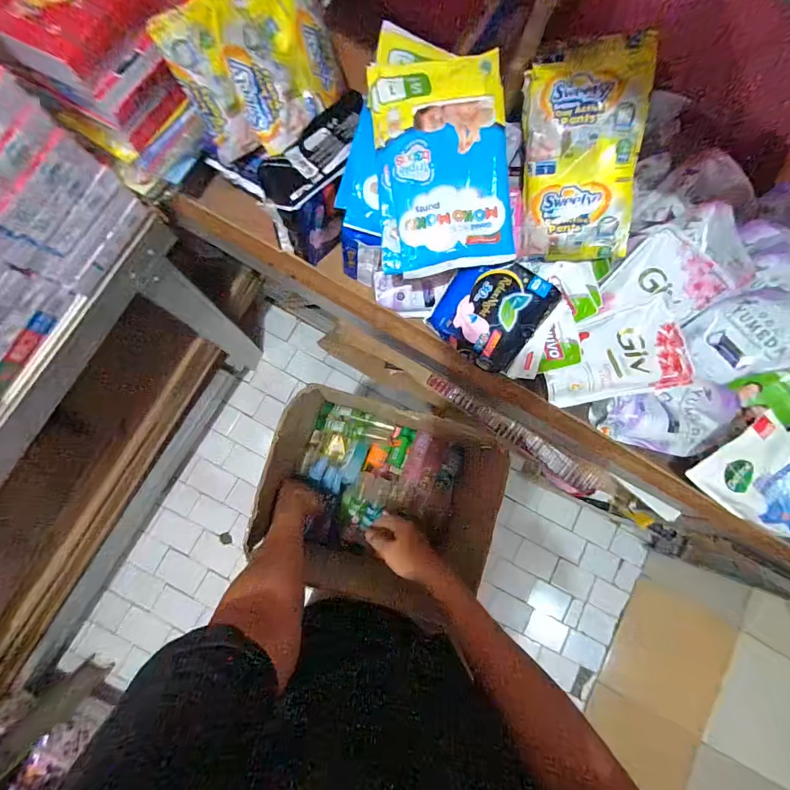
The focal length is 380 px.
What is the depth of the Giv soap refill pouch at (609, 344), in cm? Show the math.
Edges: (543, 376), (686, 345)
Real span ≈ 21.0 cm
Apparent span = sqrt((686 - 543)^2 + (376 - 345)^2) = 146 px
Depth = focal length * real span / apparent span = 380 * 21.0 / 146 = 54.7 cm
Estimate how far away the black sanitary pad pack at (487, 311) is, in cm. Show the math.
Edges: (524, 266), (459, 351)
Real span ≈ 13.9 cm
Apparent span = sqrt((524 - 459)^2 + (351 - 266)^2) = 107 px
Depth = focal length * real span / apparent span = 380 * 13.9 / 107 = 49.4 cm
